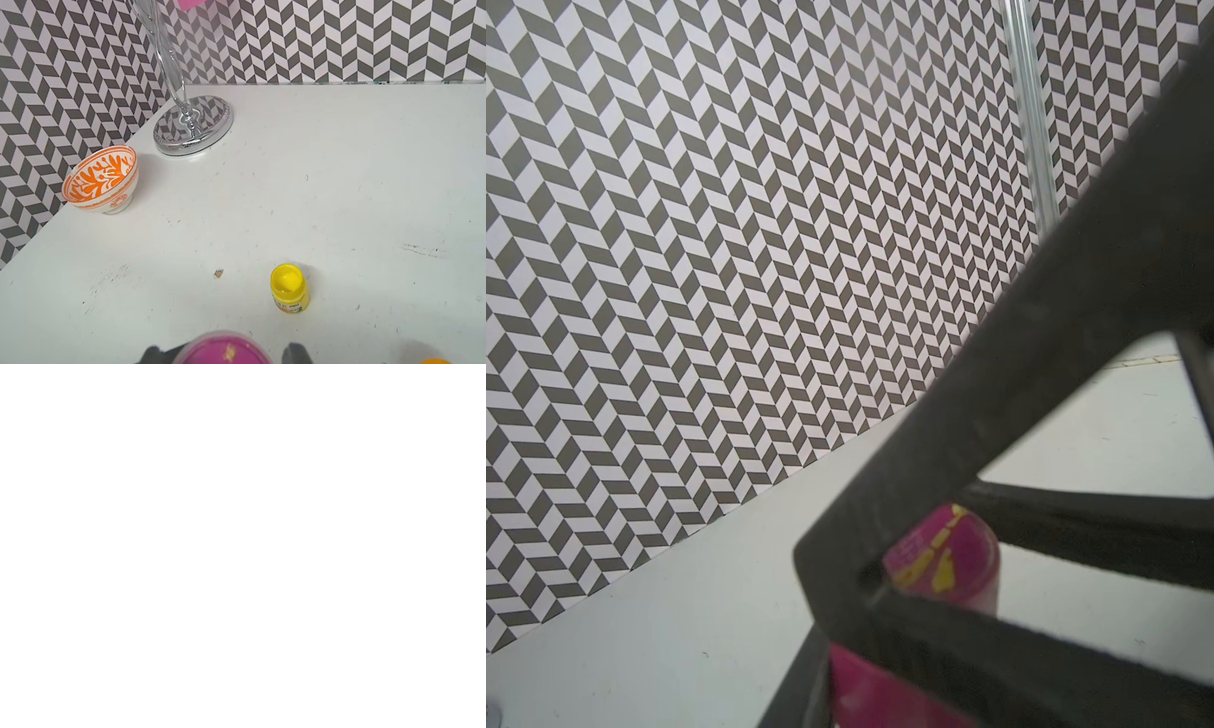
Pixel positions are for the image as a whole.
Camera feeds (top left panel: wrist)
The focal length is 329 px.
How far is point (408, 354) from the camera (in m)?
0.259
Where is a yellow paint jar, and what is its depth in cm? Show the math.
Location: (288, 288)
Opposite edges: (272, 292), (307, 284)
Size in the image = √((307 − 272)² + (292 − 284)²) = 36 px
Real size ≈ 3.2 cm
Depth = focal length × real size / size in the image = 329 × 3.2 / 36 = 29.2 cm
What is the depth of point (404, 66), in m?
0.506
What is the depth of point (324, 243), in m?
0.354
